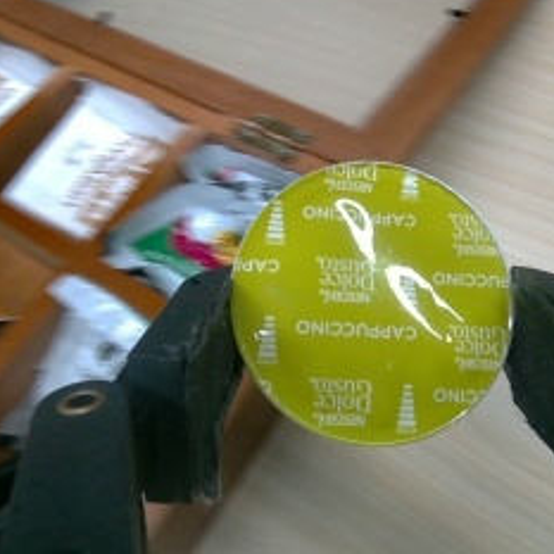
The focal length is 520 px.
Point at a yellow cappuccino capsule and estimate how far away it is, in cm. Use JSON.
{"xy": [372, 296], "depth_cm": 8.5}
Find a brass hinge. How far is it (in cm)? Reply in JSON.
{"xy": [267, 131], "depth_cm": 17.4}
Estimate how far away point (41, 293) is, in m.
0.150
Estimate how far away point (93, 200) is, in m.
0.178
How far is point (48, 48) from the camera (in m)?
0.199
